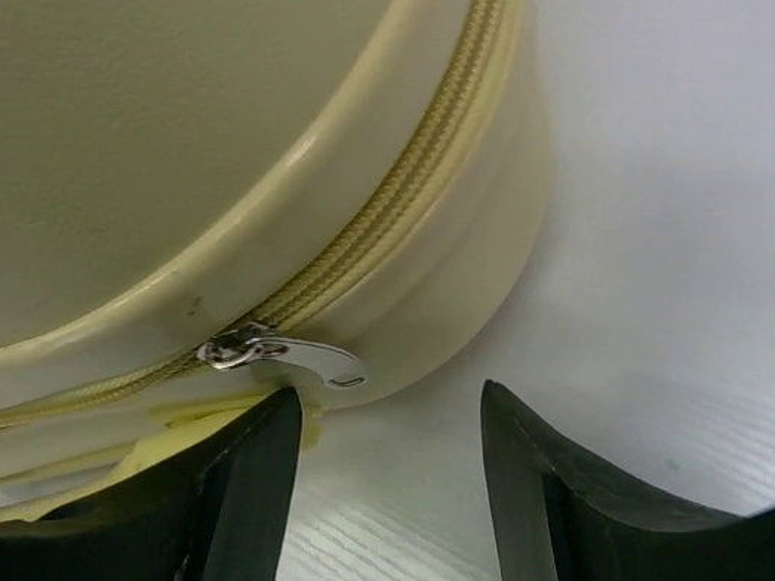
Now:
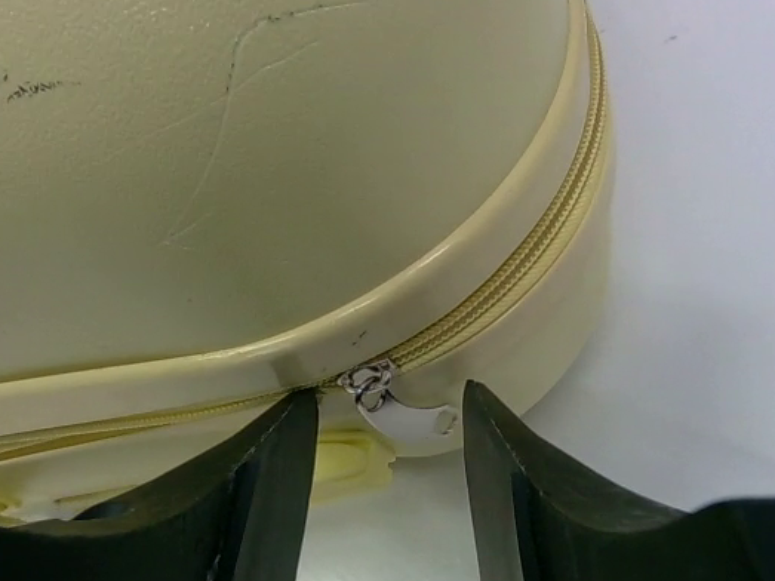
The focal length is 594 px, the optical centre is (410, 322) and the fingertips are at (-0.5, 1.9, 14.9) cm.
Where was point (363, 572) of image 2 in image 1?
[326, 512]
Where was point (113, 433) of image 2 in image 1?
out of view
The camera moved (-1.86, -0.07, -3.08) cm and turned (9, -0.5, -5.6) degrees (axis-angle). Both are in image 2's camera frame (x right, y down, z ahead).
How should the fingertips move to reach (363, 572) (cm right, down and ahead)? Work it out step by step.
Same point in image 1: (326, 512)
Lens distortion: small
With the camera's turn undone = (326, 512) rotated by (-9, 0.5, 5.6) degrees = (302, 611)
Disparity in x = 302 - 363 = -61 px
Pixels from centre = 302 - 410 = -108 px
Depth = (focal length · move right - pixels from centre · move ahead) / disparity = (594 · (-1.86) - (-108) · (-3.08)) / (-61) = (-1104.84 - 332.64) / (-61) = -1437.48 / (-61) = 23.6 cm
Right of the camera = (x - centre x) · depth / focal length = (363 - 410) · 23.6 / 594 = -1.9 cm
Down from the camera = (y - centre y) · depth / focal length = (572 - 322) · 23.6 / 594 = 9.9 cm
Offset = (right, down, depth) - fingertips = (-1.9, 9.9, 23.6) - (-0.5, 1.9, 14.9) = (-1.4, 8.0, 8.7) cm
Between the fingers? no
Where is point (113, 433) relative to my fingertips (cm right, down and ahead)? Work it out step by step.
Same point in image 1: out of view, so can't triangulate
Depth ≈ 13.7 cm
Right of the camera = (x - centre x) · depth / focal length = (113 - 410) · 13.7 / 594 = -6.8 cm
Down from the camera = (y - centre y) · depth / focal length = (433 - 322) · 13.7 / 594 = 2.6 cm
Offset = (right, down, depth) - fingertips = (-6.8, 2.6, 13.7) - (-0.5, 1.9, 14.9) = (-6.3, 0.7, -1.2) cm
Between the fingers? no
